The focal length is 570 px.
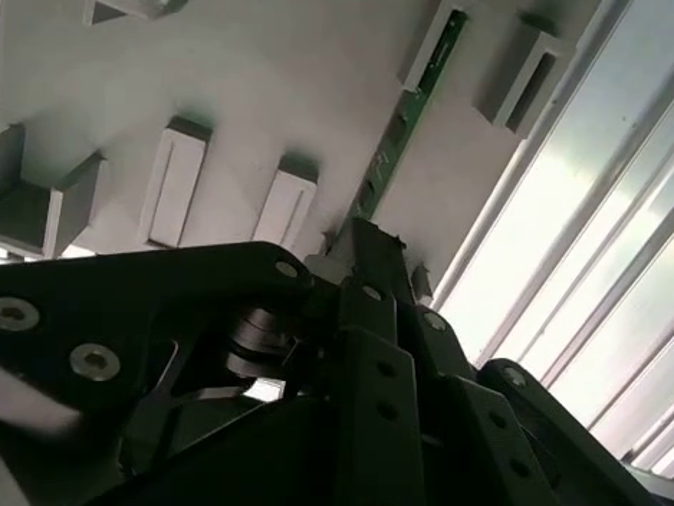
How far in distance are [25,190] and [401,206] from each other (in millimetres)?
163

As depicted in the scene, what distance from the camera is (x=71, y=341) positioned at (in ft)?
0.243

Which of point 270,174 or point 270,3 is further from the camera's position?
point 270,174

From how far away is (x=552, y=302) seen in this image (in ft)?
0.935

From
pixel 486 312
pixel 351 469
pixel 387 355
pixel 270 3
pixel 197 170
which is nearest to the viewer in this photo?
pixel 351 469

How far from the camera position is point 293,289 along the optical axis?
0.382 feet

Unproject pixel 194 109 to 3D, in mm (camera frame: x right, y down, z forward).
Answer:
(-58, -58, 233)

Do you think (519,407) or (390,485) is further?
(519,407)

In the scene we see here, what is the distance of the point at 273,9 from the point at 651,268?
0.687ft

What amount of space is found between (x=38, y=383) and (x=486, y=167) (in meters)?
0.211

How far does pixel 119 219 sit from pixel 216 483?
8.24 inches

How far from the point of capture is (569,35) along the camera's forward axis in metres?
0.221

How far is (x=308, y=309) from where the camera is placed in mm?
119

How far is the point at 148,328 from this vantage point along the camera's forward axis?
0.273 feet

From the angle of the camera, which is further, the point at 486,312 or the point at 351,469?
the point at 486,312

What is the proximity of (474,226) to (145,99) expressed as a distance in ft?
0.501

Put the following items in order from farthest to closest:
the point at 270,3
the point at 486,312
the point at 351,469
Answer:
the point at 486,312
the point at 270,3
the point at 351,469

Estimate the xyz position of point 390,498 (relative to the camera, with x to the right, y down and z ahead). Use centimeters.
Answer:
(0.7, 3.0, 6.8)

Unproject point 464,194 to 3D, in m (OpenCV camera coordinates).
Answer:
(0.056, -0.025, 0.251)

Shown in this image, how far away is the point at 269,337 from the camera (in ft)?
0.383

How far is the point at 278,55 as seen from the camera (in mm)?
223

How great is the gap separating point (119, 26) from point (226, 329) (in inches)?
6.24

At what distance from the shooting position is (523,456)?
0.287ft
